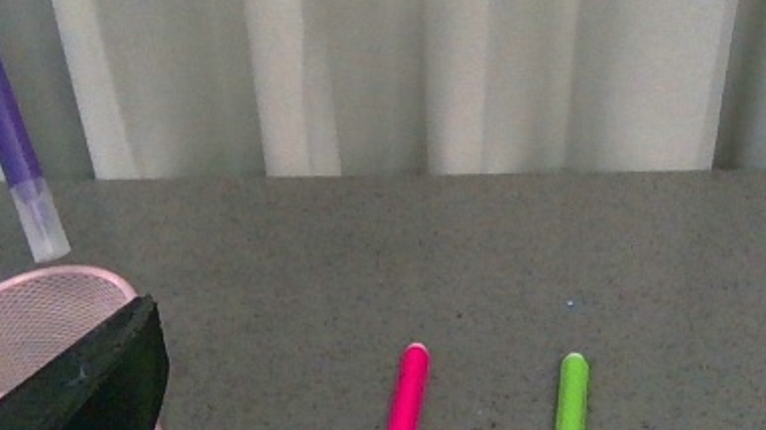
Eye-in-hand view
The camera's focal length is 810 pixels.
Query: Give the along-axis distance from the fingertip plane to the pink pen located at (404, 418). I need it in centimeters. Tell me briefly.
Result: Something like 22.7 centimetres.
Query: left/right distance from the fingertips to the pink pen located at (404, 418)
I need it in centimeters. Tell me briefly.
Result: 1.5 centimetres to the left, more or less.
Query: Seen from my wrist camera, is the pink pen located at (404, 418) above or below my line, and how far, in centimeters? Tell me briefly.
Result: Just 27.7 centimetres down.
